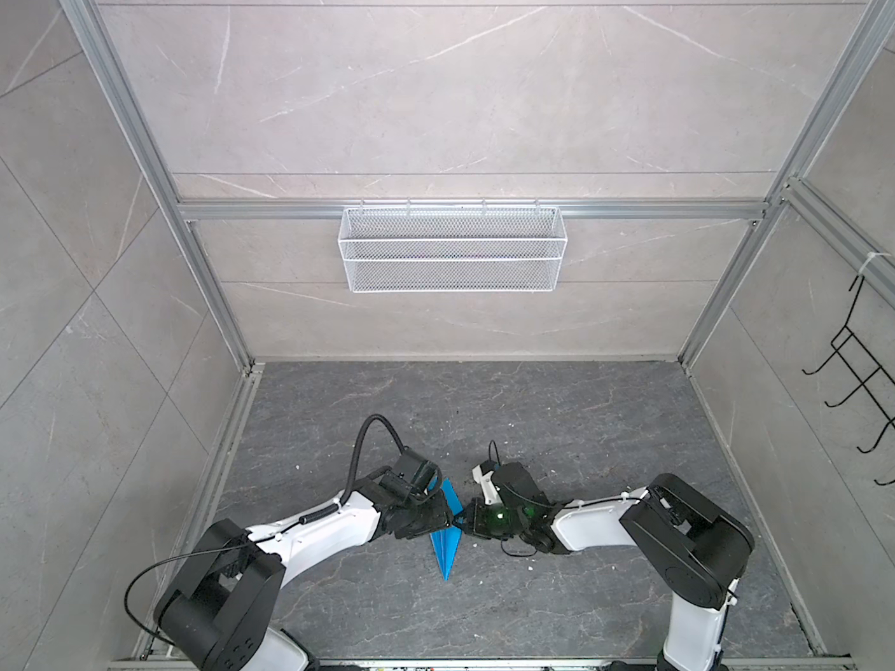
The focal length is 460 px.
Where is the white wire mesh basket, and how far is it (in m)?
(403, 255), 1.030 m
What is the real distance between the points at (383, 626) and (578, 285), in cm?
84.4
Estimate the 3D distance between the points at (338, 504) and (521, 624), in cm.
45.1
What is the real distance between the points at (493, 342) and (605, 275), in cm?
31.9
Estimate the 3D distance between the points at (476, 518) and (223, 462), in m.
0.609
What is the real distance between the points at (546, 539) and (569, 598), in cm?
20.7
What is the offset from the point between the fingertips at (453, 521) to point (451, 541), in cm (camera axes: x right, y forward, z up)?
-0.3, -2.6, -3.3
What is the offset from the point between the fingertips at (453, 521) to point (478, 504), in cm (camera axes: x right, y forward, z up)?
4.5, -8.4, 5.3
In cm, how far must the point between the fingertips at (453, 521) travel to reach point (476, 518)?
11.1
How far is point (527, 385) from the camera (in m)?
1.183
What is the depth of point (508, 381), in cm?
119.2
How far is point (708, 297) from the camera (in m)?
1.132
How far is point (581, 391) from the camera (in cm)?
117.4
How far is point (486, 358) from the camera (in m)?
1.264
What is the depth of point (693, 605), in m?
0.516
